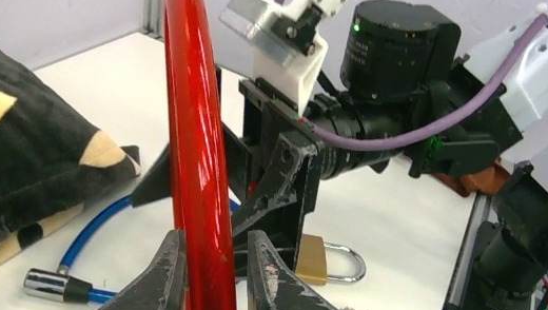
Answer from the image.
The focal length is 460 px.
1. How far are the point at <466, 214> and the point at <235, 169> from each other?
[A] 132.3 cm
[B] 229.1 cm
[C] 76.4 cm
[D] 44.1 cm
D
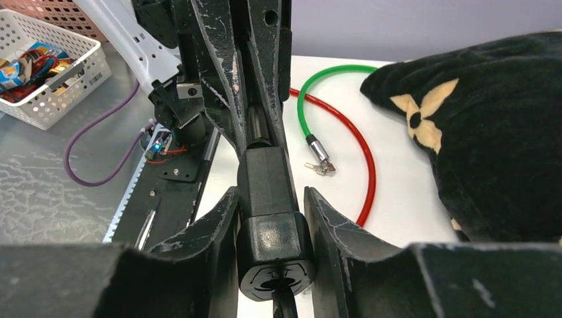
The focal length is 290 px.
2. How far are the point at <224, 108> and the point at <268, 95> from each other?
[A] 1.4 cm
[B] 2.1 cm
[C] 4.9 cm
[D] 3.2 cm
C
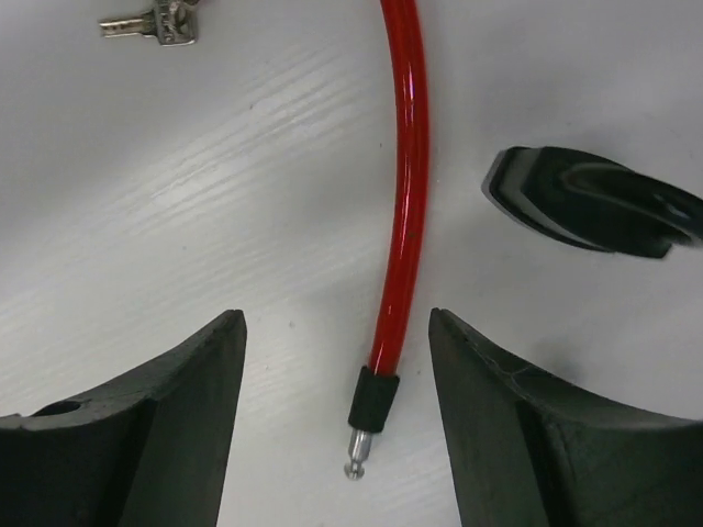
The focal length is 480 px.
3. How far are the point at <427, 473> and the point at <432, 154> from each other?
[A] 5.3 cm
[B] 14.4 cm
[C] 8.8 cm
B
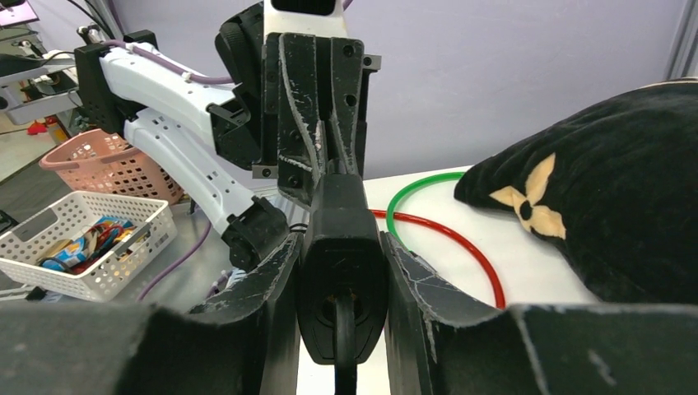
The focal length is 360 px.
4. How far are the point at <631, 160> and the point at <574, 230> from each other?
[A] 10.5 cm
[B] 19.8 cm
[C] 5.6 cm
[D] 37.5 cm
A
